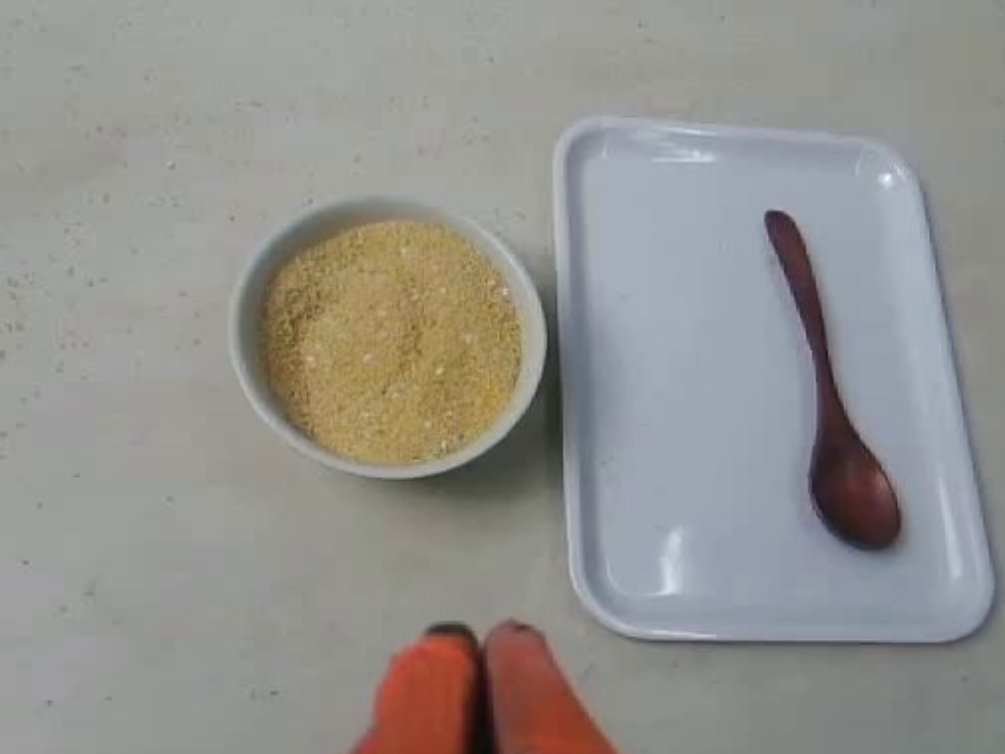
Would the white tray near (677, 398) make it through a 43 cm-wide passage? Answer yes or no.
Yes.
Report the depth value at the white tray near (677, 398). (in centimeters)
It's about 46.2 cm away.
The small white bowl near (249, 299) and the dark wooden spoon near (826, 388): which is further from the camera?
The dark wooden spoon, I'd say.
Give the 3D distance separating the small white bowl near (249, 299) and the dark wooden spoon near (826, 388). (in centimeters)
Around 26.6 cm, point to point.
